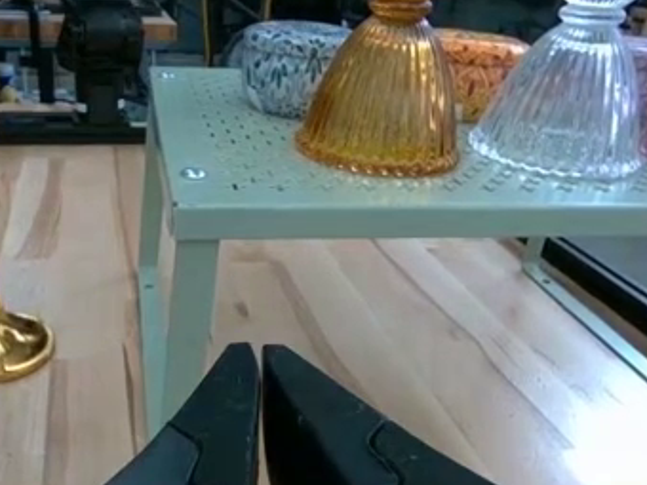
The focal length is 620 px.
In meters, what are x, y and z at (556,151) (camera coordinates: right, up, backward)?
(0.091, 0.036, -0.270)

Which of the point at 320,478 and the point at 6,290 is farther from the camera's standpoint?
the point at 6,290

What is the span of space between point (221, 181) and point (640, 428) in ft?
0.96

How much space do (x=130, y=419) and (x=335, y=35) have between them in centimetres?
22.1

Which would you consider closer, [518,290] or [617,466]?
[617,466]

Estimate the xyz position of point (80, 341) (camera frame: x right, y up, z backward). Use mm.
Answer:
(-151, -62, -363)

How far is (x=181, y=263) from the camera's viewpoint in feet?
0.67

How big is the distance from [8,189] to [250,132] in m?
0.38

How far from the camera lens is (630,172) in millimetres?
277

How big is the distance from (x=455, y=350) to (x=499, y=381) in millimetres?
34

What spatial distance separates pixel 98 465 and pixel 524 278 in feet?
1.22

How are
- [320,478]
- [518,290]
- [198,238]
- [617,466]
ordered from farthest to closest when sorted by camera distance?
[518,290], [617,466], [198,238], [320,478]

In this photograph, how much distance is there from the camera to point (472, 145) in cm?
29.8

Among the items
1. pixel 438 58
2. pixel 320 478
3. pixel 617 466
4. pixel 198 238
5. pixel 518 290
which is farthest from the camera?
pixel 518 290

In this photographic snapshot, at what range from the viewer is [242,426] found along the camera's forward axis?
0.237ft

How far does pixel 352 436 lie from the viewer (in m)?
0.07

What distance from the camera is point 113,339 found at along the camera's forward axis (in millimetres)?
371

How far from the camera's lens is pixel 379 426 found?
75mm

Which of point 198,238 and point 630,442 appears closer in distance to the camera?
point 198,238

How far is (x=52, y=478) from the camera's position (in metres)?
0.27

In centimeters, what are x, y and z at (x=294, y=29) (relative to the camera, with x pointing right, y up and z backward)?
(-1.6, 10.4, -30.9)

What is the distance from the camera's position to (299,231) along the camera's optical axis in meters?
0.21

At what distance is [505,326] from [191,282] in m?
0.30
